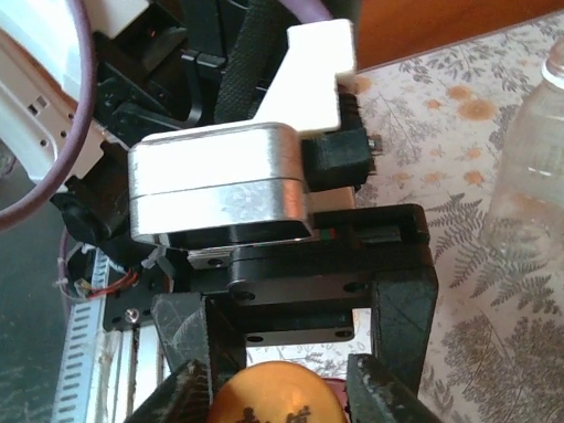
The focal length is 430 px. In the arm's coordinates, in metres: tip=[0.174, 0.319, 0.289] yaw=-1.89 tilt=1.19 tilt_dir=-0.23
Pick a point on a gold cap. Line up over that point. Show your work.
Gold cap: at (276, 422)
Spot straight below the gripper: (278, 376)
Offset right in the picture ≈ 0.001 m
Offset up in the picture ≈ -0.011 m
Picture right, in the arm's axes = (cos(yaw), sin(yaw)) = (cos(-1.89), sin(-1.89)) = (-0.314, -0.949)
Picture up, in the arm's axes = (-sin(yaw), cos(yaw)) = (0.949, -0.314)
Move = offset right × picture right + offset up × picture up = 0.001 × (-0.314, -0.949) + (-0.011) × (0.949, -0.314) = (-0.011, 0.003) m
Goal = tip + move = (0.174, 0.319) + (-0.011, 0.003) = (0.163, 0.322) m
Distance to move = √((-0.011)² + 0.003²) = 0.011 m
Lined up before the move (within 0.02 m)? 0.011 < 0.02, so yes
